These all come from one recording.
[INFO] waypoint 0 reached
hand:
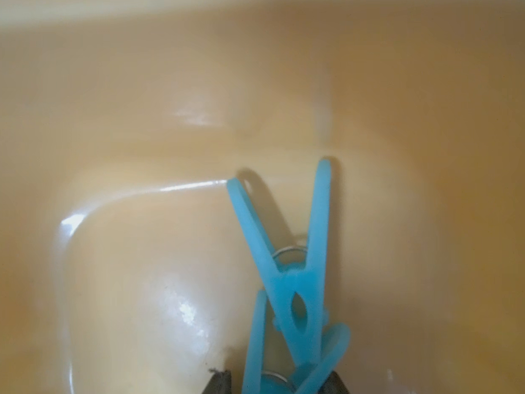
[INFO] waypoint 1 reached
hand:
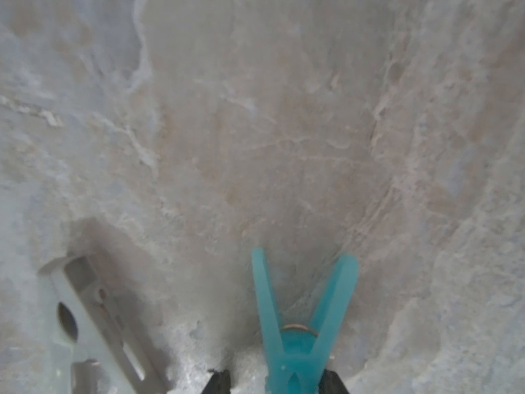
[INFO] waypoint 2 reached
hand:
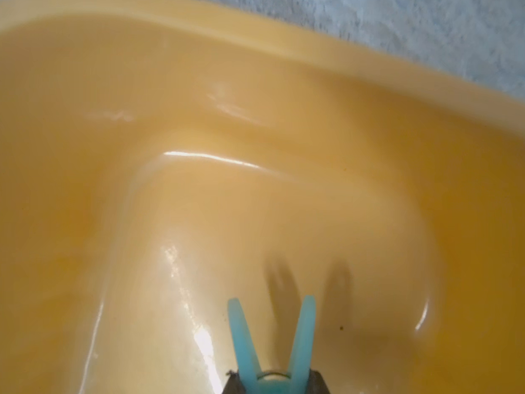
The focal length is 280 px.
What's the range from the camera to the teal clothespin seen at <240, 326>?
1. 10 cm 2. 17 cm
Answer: 1
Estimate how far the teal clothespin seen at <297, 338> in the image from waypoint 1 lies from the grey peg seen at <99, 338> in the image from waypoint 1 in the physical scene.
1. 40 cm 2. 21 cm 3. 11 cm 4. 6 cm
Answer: 4
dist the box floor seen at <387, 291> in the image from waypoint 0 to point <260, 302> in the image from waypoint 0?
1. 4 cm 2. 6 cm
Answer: 1
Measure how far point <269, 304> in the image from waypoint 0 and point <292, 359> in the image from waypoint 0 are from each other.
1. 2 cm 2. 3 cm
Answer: 1
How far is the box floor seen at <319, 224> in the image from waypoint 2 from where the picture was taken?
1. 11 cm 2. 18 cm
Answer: 1
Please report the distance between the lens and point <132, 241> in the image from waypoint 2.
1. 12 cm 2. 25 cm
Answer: 1
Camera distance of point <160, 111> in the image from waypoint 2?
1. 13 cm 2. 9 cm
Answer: 2
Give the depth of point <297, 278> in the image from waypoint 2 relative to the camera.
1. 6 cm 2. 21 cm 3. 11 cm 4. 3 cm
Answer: 3
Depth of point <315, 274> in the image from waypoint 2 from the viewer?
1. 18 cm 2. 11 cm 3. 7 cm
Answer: 2
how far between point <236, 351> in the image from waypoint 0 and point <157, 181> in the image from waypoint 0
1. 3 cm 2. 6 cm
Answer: 2
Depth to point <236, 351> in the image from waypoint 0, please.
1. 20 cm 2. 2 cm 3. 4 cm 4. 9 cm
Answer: 4
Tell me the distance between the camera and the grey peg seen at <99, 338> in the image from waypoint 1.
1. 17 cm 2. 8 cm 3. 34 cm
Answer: 2
